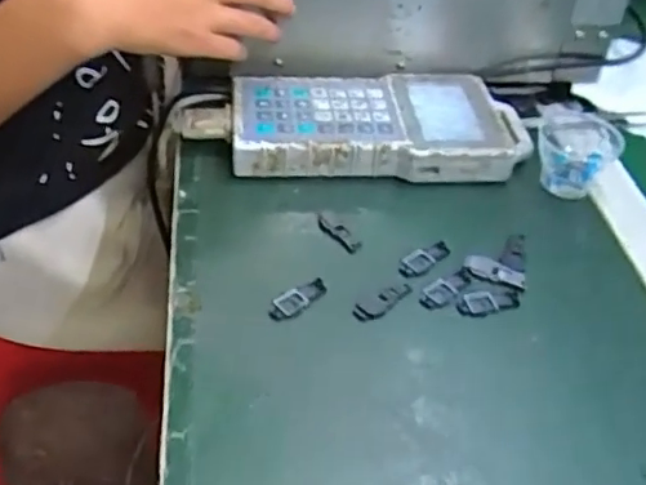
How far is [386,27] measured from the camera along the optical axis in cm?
57.5

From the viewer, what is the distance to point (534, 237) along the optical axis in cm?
49.2

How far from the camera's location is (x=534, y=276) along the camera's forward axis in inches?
18.24

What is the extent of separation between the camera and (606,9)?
57.3 cm

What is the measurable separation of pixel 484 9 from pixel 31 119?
1.254 feet

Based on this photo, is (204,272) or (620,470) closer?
(620,470)

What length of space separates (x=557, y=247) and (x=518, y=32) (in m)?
0.197

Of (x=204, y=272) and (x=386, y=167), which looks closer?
(x=204, y=272)

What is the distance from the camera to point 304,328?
42.6cm

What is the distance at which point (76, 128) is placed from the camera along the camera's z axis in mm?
614

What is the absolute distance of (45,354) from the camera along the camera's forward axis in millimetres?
731

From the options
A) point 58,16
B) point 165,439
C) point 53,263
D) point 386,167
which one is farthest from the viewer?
point 53,263

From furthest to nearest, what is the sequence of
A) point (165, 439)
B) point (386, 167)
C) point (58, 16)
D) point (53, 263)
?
1. point (53, 263)
2. point (386, 167)
3. point (58, 16)
4. point (165, 439)

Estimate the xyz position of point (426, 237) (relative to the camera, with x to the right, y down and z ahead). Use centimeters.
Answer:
(6.8, -0.3, 47.9)

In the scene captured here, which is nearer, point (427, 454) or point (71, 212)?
point (427, 454)

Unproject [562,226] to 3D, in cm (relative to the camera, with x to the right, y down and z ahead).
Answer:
(16.9, -1.2, 51.5)

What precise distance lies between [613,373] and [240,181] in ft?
0.873

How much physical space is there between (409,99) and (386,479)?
296mm

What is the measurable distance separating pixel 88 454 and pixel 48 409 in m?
0.092

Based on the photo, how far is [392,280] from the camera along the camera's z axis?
451 mm

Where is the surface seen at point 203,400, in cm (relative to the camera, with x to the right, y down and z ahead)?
(-6.2, 8.2, 38.0)

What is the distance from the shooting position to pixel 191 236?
1.523 feet

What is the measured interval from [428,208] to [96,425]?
0.803m
